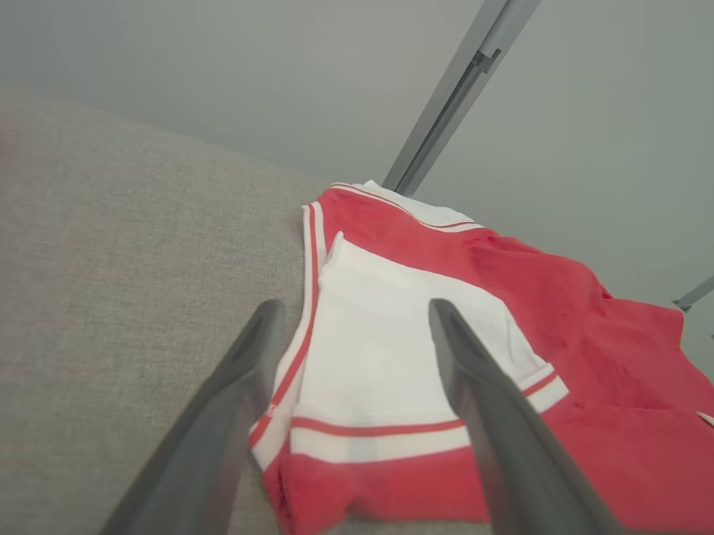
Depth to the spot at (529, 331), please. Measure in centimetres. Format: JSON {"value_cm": 24.1}
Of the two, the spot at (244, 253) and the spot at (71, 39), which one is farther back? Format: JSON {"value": "spot at (71, 39)"}
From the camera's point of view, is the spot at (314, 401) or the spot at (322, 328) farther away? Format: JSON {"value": "spot at (322, 328)"}
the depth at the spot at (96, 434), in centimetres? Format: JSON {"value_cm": 11.4}
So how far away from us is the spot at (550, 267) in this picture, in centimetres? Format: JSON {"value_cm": 27.7}
